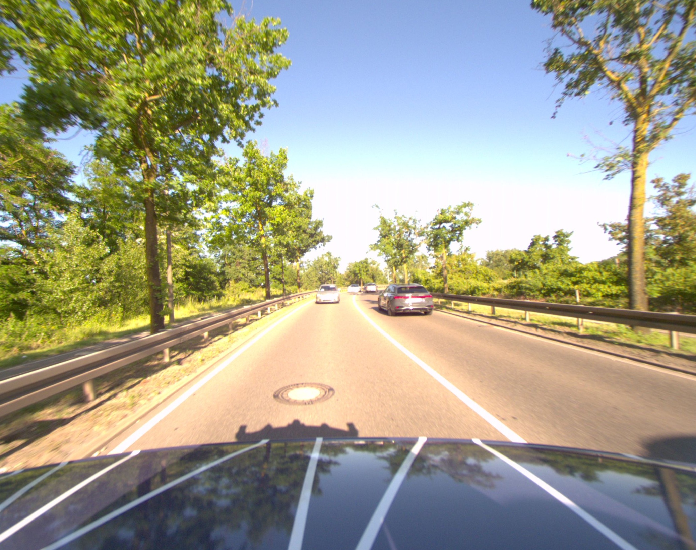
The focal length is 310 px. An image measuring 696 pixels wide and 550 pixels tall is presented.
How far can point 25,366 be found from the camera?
6182mm

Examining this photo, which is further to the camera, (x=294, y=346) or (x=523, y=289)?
(x=523, y=289)

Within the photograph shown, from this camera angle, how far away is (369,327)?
36.1 feet

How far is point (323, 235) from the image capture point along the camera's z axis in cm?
3338

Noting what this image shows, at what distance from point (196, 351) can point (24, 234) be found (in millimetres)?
21235

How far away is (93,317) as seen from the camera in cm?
1142

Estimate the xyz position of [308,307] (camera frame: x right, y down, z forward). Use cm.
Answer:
(-273, 218, 1987)

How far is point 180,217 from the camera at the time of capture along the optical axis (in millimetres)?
6644

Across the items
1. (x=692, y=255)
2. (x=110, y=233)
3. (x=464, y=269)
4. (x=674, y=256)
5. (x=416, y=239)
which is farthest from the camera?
(x=464, y=269)

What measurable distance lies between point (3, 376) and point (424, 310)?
11395mm

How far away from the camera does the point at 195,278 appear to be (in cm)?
2562

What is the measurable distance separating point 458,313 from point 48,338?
1513 centimetres

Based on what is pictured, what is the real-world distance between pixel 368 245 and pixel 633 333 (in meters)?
36.3

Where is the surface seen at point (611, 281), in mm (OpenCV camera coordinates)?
(10036, 256, 12815)

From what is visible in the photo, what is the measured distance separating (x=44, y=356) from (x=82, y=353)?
82 centimetres

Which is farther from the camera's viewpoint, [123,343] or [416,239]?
[416,239]

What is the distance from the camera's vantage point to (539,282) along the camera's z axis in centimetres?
1529

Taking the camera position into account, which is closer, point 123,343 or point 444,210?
point 123,343

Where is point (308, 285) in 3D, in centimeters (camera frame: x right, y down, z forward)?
(-870, 226, 6360)

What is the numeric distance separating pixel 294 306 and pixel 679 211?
17694 millimetres

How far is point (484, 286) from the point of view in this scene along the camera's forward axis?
21.1 m

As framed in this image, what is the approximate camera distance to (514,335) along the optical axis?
9030mm

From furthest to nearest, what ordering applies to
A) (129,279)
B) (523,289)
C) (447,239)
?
(447,239) > (523,289) > (129,279)
